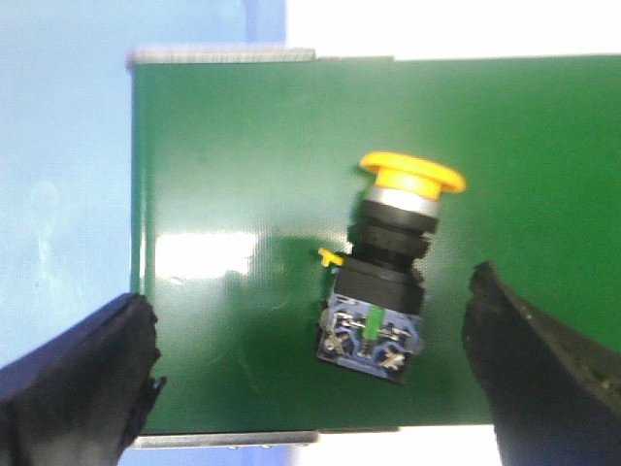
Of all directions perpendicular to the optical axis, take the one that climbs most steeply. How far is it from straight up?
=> 89 degrees.
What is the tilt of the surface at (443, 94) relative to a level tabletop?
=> 0 degrees.
